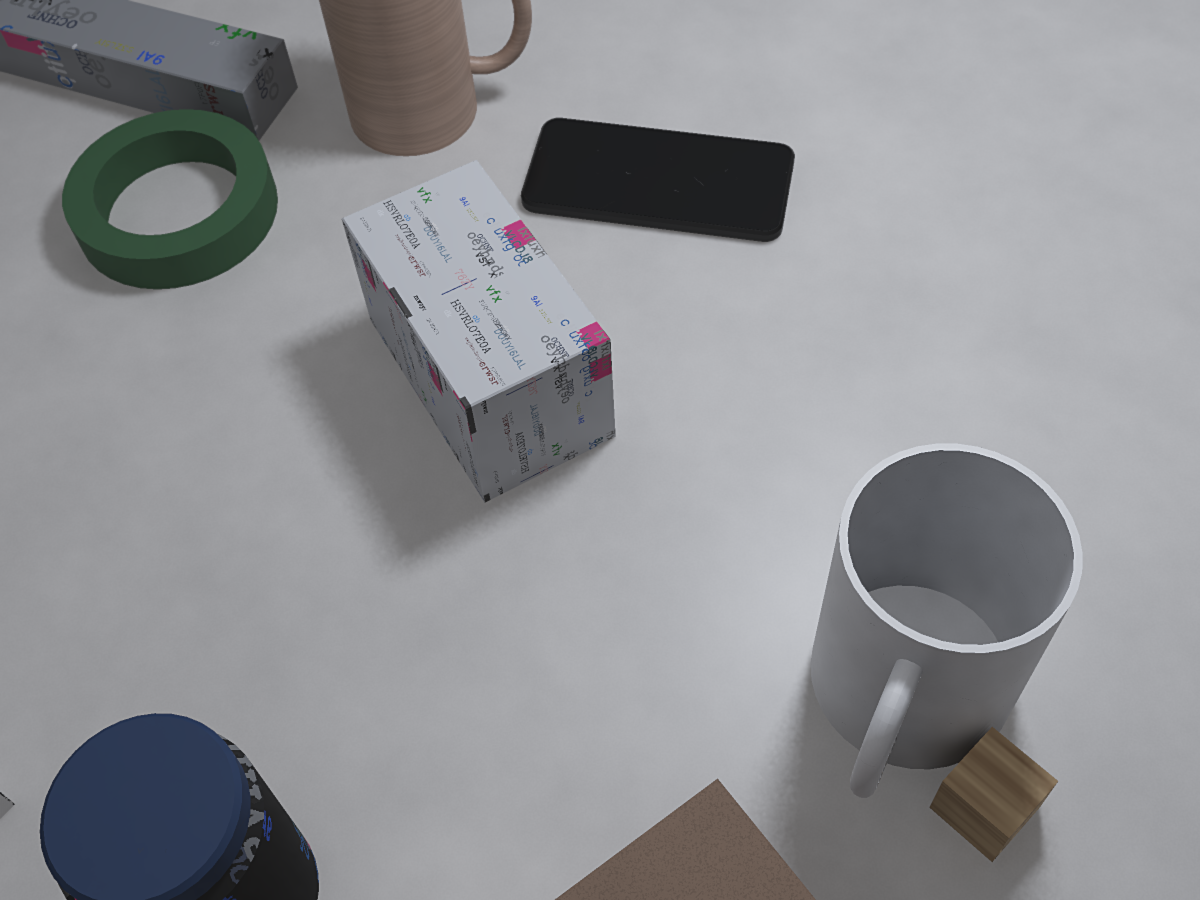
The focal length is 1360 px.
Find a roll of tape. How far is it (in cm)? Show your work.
Location: (185, 246)
Endpoints: (73, 232), (269, 166)
Apparent size = √((269 - 73)² + (232 - 166)²) = 207 px
Actual size ≈ 10.6 cm
Distance = focal length × actual size / apparent size = 1360 × 10.6 / 207 = 69.6 cm
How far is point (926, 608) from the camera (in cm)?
59.3
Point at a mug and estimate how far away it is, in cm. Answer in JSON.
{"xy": [946, 581], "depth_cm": 58.8}
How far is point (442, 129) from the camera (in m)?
0.752
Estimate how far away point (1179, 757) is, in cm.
55.6
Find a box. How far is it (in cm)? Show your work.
Location: (484, 328)
Endpoints: (404, 192), (570, 458)
Apparent size = √((570 - 404)² + (458 - 192)²) = 314 px
Actual size ≈ 14.7 cm
Distance = focal length × actual size / apparent size = 1360 × 14.7 / 314 = 63.7 cm
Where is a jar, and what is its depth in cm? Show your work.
Location: (170, 820)
Endpoints: (43, 806), (281, 806)
Apparent size = 281 - 43 = 238 px
Actual size ≈ 7.9 cm
Distance = focal length × actual size / apparent size = 1360 × 7.9 / 238 = 45.1 cm
